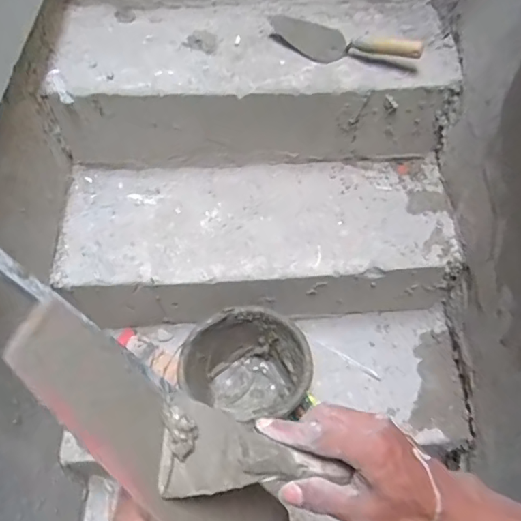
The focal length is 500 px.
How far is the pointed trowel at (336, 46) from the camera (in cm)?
98.3
